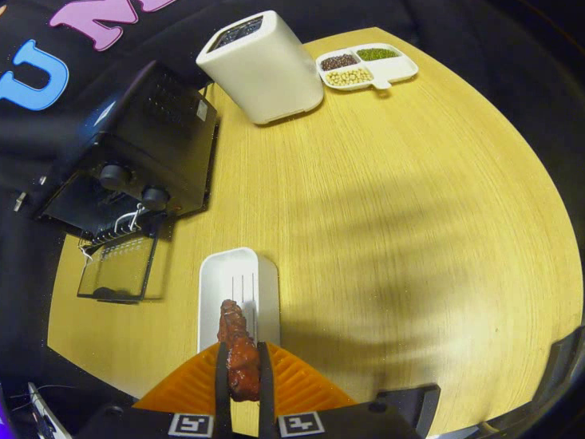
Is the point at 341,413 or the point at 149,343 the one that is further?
the point at 149,343

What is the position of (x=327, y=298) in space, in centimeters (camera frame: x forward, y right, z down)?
(23.6, 3.6, 8.5)

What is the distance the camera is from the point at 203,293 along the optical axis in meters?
0.241

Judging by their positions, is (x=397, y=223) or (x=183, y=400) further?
(x=397, y=223)

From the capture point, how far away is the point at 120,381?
0.294m

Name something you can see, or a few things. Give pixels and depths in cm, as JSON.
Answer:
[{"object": "open door", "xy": [117, 268], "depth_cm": 39.5}]

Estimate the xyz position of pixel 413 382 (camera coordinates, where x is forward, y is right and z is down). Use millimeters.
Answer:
(162, 114, 151)

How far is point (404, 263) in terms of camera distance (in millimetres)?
219

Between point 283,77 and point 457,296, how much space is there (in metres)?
0.336

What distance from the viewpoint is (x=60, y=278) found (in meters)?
0.625

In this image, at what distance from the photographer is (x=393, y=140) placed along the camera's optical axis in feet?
0.911

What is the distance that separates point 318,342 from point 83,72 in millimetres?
951

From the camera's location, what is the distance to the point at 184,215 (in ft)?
1.239

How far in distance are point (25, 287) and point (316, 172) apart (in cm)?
110.1

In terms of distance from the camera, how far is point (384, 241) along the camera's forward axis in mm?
237

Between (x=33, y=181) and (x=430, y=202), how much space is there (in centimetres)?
132.7

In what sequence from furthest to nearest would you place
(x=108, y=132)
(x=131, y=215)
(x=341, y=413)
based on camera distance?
(x=131, y=215)
(x=108, y=132)
(x=341, y=413)

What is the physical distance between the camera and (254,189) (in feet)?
1.102
